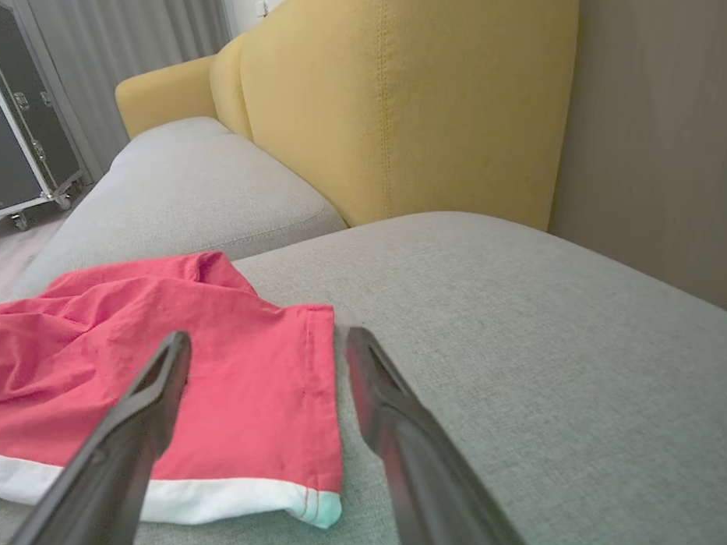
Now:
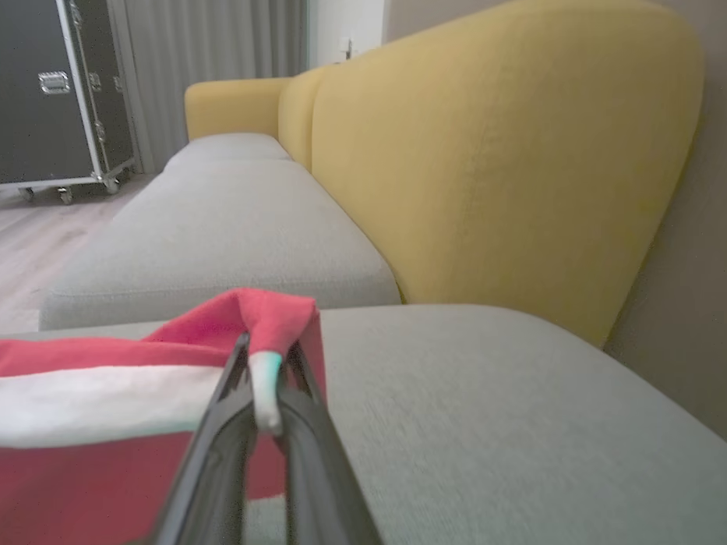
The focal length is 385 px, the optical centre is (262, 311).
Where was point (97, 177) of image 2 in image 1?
[47, 196]
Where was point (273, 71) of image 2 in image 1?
[200, 54]
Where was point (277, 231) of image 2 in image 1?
[221, 196]
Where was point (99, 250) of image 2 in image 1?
[53, 251]
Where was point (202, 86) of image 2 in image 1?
[130, 81]
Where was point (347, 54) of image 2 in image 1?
[264, 17]
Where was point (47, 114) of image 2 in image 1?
out of view
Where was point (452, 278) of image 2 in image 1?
[387, 198]
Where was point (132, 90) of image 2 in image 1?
[62, 102]
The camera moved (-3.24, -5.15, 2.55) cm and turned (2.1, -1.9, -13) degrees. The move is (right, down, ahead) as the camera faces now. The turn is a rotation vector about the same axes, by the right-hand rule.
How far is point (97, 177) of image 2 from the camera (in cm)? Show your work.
Match in image 1: (47, 196)
Lens distortion: small
With the camera's turn undone = (47, 196) rotated by (-2.1, 1.9, 13) degrees = (95, 170)
Disparity in y = 170 - 177 = -7 px, too small to triangulate
Depth by eye ~ 234.9 cm
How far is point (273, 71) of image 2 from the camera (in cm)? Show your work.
Match in image 1: (200, 54)
Lens distortion: small
With the camera's turn undone = (200, 54) rotated by (-2.1, 1.9, 13) degrees = (270, 69)
Disparity in x = 270 - 273 = -3 px, too small to triangulate
Depth by eye ~ 307.0 cm
